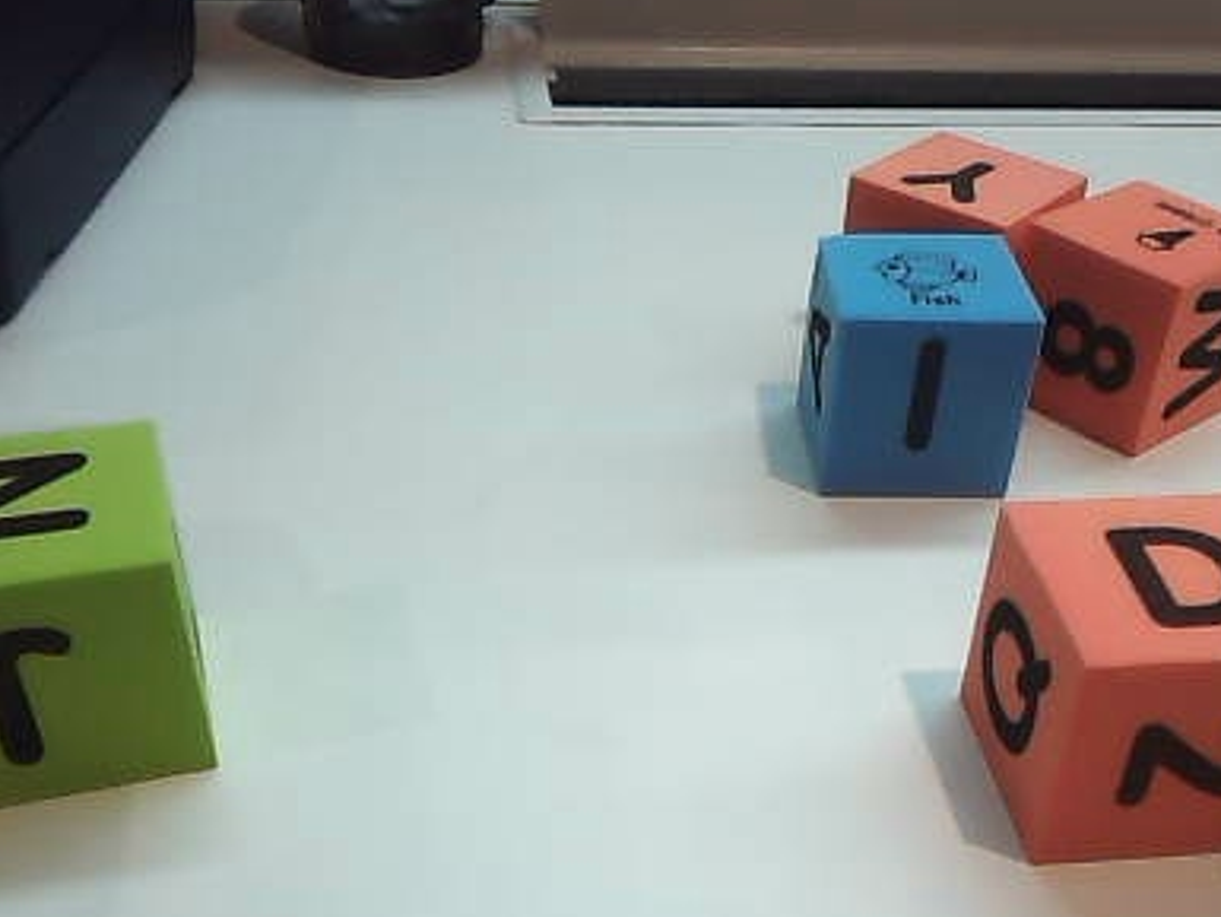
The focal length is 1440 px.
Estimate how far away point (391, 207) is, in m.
0.49
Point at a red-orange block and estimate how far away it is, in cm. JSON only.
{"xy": [1159, 667], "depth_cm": 24.7}
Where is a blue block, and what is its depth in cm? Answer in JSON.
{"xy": [927, 325], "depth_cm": 34.4}
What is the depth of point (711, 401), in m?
0.41
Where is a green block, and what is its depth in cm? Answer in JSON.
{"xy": [23, 613], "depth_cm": 24.8}
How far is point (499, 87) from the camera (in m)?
0.60
